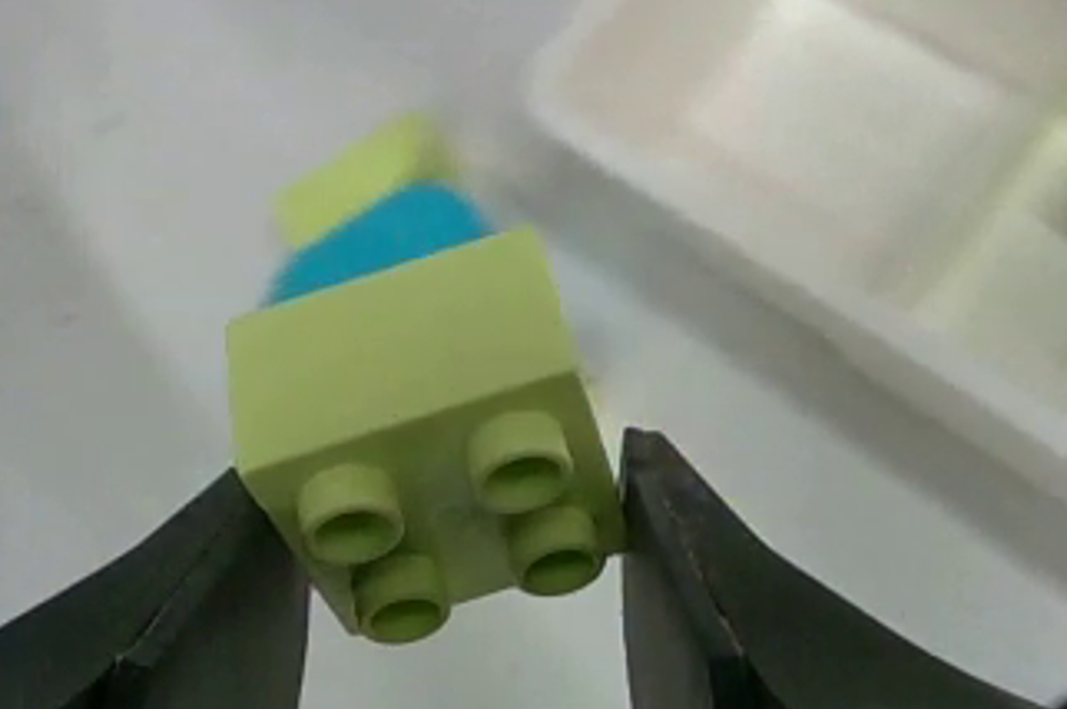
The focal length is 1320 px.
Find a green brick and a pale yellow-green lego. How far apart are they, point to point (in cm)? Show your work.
Green brick: pixel (422, 452), depth: about 11.4 cm
Pale yellow-green lego: pixel (399, 154), depth: about 33.9 cm
Offset across the image: about 5.4 cm
Depth offset = 33.9 - 11.4 = 22.5 cm
Total distance = sqrt(offset across the image^2 + depth offset^2) = sqrt(5.4^2 + 22.5^2) = 23.1 cm
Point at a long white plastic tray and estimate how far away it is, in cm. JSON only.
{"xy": [863, 67], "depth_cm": 33.8}
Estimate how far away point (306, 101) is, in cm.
39.4
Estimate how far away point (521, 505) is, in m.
0.12
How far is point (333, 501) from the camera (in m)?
0.11
